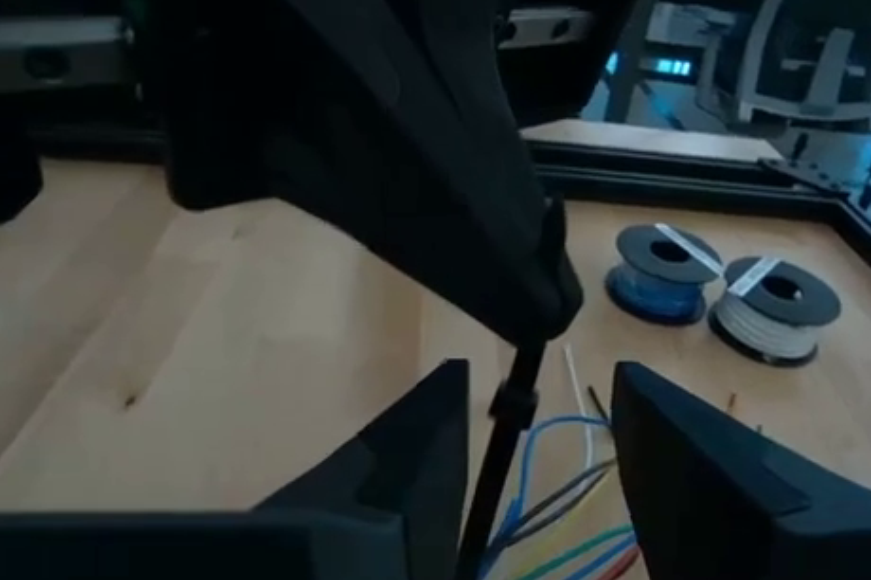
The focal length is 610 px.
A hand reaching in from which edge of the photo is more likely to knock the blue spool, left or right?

Right

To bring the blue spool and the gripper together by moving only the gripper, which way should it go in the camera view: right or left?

Right

